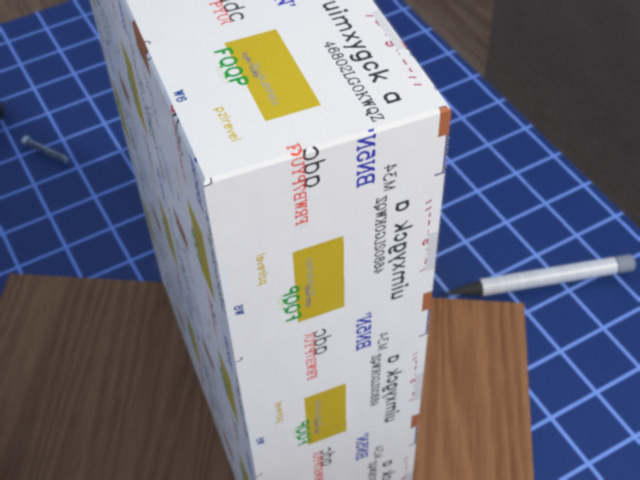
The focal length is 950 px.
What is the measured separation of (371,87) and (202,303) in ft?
0.345

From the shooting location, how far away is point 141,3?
23.3 cm

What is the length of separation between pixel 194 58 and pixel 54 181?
1.082 feet

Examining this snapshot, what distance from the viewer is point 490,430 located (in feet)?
1.380

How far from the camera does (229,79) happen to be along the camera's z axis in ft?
0.704

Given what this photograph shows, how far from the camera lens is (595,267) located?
46.7cm

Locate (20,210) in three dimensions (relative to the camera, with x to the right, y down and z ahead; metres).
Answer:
(-0.162, -0.016, 0.514)

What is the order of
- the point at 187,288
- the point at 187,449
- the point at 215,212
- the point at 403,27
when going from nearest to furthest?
the point at 215,212, the point at 187,288, the point at 187,449, the point at 403,27

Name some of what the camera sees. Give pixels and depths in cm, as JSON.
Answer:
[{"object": "bolt", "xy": [44, 149], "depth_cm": 53.7}]

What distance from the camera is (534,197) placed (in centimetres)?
51.0

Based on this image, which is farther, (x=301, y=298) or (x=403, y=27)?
(x=403, y=27)

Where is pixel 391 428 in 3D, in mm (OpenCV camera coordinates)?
(23, 62, 311)

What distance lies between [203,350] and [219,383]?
0.028m

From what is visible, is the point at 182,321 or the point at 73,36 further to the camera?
the point at 73,36

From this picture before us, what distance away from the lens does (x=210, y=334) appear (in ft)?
0.972

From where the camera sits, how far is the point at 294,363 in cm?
25.9

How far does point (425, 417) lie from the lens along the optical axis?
1.397ft

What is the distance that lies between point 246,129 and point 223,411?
17.0 centimetres
